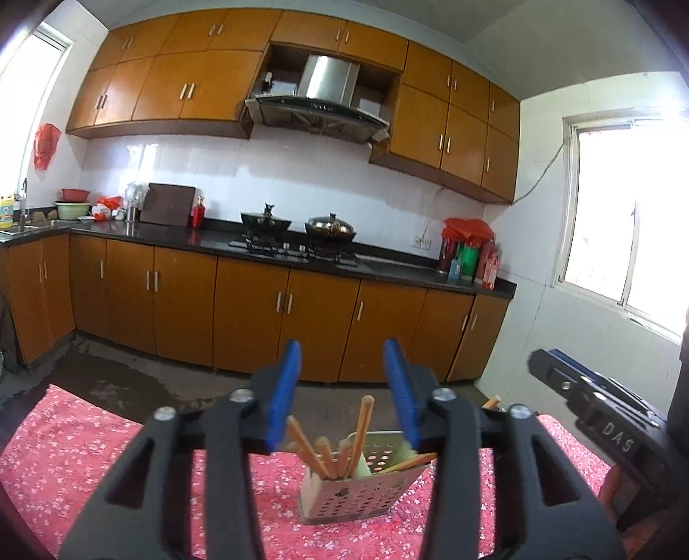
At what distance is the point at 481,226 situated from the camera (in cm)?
188.0

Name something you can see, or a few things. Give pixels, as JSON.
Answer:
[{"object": "window", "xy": [625, 207]}, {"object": "tablecloth", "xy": [86, 452]}]

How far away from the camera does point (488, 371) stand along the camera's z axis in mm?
1728

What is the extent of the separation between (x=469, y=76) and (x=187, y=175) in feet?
7.27

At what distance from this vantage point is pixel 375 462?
0.910ft

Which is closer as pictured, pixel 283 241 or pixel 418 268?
pixel 283 241

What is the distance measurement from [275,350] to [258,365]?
150 mm

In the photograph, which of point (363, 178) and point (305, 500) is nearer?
point (305, 500)

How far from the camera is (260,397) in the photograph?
87 mm

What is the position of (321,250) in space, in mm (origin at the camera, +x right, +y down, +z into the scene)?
(-126, -181, 1550)

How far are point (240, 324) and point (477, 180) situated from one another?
1777 mm

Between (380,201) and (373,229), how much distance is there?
21.6 centimetres

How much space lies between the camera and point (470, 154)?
1533 millimetres

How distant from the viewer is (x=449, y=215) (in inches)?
78.86

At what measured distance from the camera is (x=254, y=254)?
4.113ft

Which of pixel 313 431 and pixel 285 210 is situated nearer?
pixel 313 431

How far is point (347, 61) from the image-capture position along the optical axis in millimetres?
1273

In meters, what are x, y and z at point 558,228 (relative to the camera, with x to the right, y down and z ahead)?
(1.410, -0.347, 1.281)
